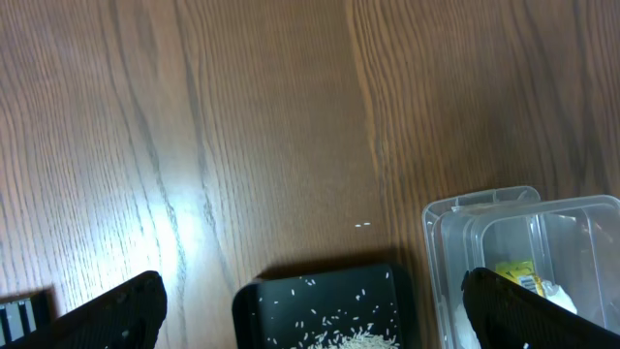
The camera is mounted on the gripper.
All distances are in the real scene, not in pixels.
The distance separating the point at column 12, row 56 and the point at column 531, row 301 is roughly 503 mm.
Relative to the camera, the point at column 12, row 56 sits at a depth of 350 mm.
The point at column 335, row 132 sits 365 mm from the camera.
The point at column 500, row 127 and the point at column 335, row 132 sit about 198 mm from each other.
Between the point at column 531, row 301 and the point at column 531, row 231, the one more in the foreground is the point at column 531, row 301.
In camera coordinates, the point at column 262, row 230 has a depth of 360 mm.
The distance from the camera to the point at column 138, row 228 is 354 mm.
